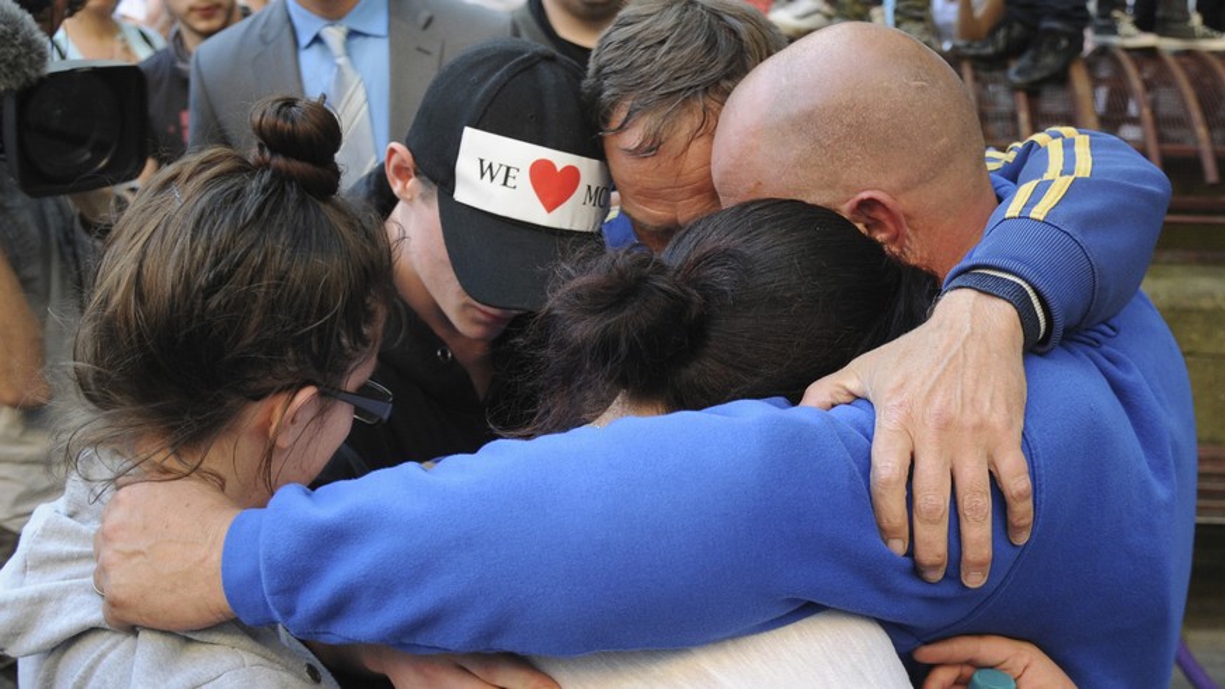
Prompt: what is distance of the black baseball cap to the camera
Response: About 1.52 metres.

